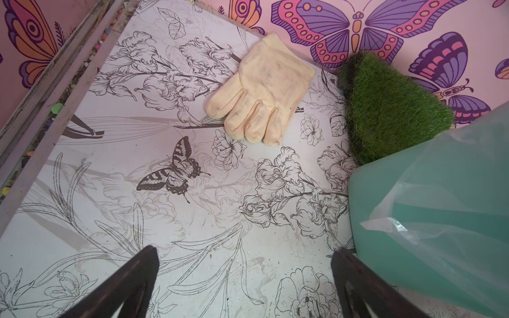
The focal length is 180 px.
* **the beige glove seen at (262,94) sideways correction (centimeters; use signs: + is right):** 3.0
* **fingers to the beige glove seen at (262,94) forward along the gripper's pointing direction (centimeters):** 27.7
* **Up/down (gripper camera) from the gripper axis to the beige glove seen at (262,94):** up
